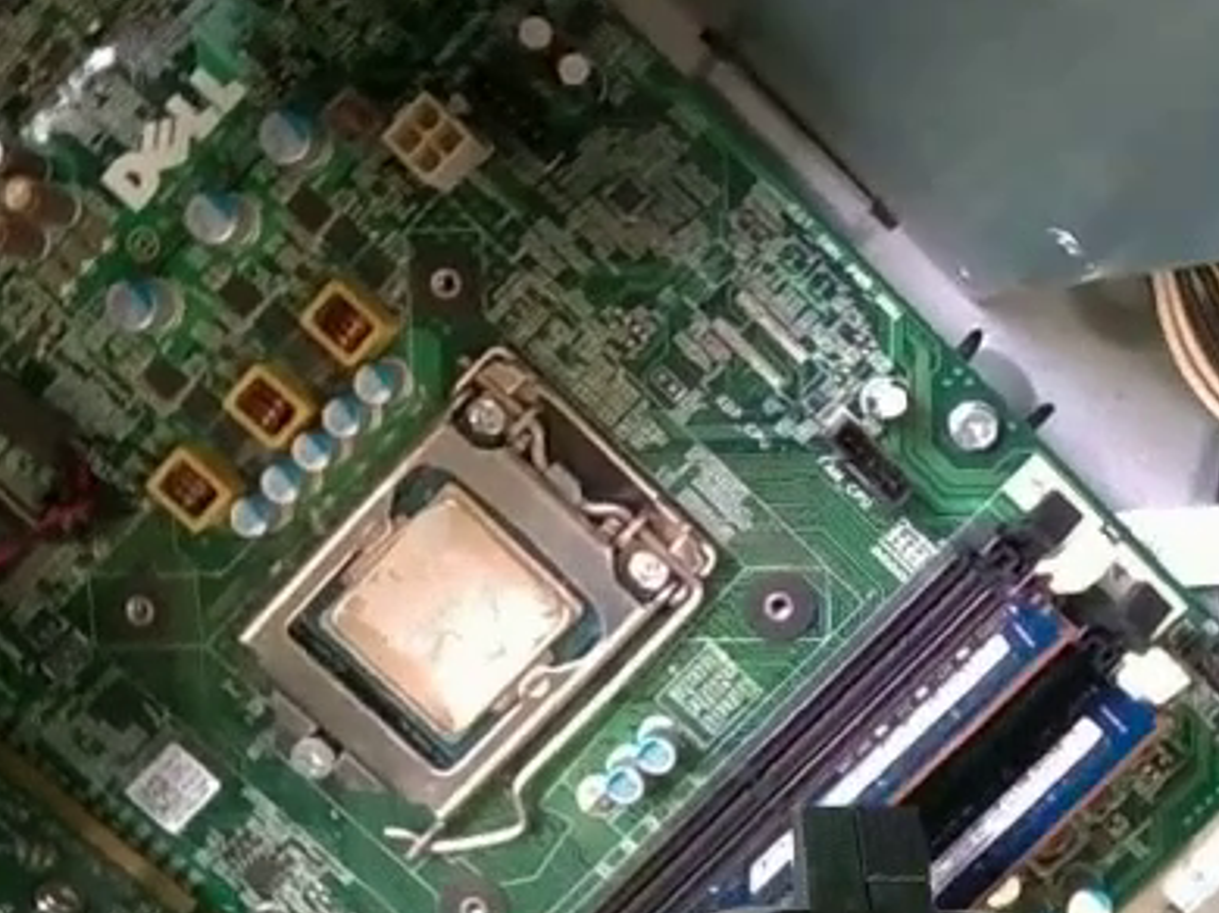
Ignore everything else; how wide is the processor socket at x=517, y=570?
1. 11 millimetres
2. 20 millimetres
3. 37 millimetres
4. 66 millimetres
4
